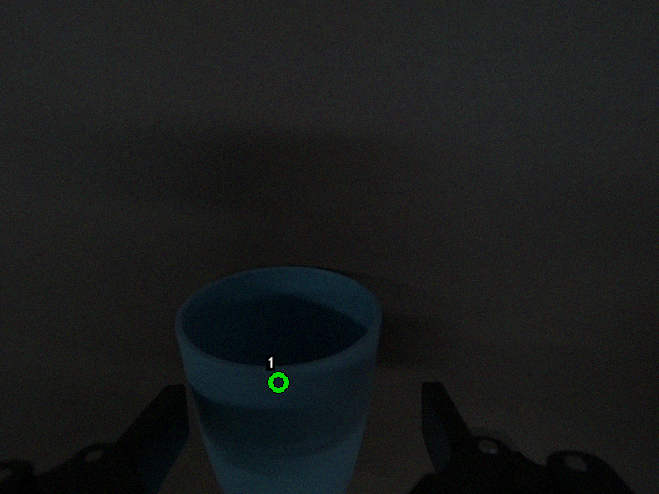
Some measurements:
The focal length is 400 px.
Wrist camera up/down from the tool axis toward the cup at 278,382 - Up.
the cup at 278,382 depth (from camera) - 12.9 centimetres.
